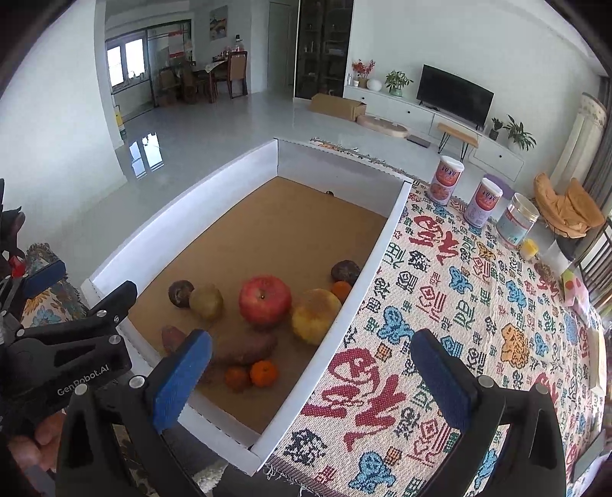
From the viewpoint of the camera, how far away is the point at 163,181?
1.496 metres

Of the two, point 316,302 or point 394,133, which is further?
point 394,133

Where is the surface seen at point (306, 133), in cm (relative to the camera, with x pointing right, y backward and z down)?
(-3.0, -207.2, -126.8)

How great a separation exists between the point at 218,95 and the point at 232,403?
4698 mm

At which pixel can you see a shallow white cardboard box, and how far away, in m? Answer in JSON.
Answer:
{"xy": [346, 317], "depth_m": 0.222}

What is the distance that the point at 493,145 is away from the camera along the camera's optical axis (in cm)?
178.9

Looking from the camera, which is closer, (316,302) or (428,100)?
(316,302)

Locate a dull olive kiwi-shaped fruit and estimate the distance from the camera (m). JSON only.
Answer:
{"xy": [207, 302], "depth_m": 0.285}

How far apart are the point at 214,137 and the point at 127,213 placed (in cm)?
124.8

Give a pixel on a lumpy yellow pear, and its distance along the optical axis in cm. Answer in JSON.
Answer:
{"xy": [316, 316], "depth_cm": 26.2}

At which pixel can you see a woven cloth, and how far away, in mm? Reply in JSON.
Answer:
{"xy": [470, 314], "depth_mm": 340}

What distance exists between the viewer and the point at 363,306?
344 millimetres

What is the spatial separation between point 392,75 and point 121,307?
125.53 inches

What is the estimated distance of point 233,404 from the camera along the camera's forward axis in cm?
23.9

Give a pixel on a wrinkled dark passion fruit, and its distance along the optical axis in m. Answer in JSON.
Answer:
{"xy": [180, 293], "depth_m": 0.299}

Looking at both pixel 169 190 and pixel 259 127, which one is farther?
pixel 259 127

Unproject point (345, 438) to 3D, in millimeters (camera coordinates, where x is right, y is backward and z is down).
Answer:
(44, -225, 212)

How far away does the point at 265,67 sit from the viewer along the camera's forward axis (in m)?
3.134

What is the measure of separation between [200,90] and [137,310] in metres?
4.491

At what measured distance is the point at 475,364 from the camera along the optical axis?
28.1 centimetres

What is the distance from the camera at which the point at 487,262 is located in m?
0.420

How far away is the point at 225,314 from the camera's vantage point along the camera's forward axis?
0.314m
